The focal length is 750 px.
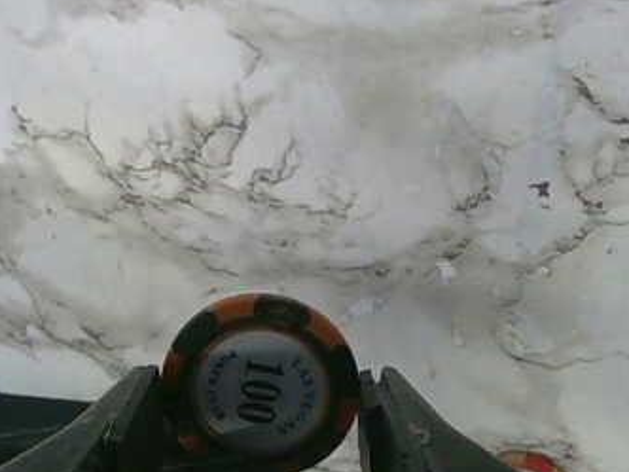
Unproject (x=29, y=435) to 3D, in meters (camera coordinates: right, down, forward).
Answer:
(-0.065, 0.045, 0.165)

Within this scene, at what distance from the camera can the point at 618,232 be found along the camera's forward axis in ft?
0.772

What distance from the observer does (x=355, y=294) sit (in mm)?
298

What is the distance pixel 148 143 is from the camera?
13.17 inches

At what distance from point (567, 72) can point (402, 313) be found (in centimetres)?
10.7

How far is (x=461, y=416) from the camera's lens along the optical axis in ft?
0.943

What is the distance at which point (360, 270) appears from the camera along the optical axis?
29.3cm

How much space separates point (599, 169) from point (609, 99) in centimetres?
2.1

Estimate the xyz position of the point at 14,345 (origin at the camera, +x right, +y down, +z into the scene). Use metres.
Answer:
(-0.183, 0.067, 0.446)

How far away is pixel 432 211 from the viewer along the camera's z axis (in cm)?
26.9

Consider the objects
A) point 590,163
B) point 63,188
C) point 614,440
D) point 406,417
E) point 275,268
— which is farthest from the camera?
point 63,188

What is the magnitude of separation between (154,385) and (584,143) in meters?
0.162

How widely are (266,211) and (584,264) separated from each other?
0.128 meters

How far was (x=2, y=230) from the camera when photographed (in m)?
0.416

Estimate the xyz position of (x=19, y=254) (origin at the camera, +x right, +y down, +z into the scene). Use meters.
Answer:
(-0.166, 0.011, 0.415)

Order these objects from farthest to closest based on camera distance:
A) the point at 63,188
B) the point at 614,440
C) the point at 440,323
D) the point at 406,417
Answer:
1. the point at 63,188
2. the point at 440,323
3. the point at 614,440
4. the point at 406,417

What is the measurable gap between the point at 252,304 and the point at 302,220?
0.164 meters

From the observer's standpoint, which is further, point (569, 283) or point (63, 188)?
point (63, 188)

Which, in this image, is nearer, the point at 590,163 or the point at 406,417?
the point at 406,417

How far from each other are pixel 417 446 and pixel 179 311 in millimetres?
270

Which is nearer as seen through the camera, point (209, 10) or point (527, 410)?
point (527, 410)

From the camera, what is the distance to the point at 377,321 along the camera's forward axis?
29.6cm

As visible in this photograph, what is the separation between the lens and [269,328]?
141 millimetres
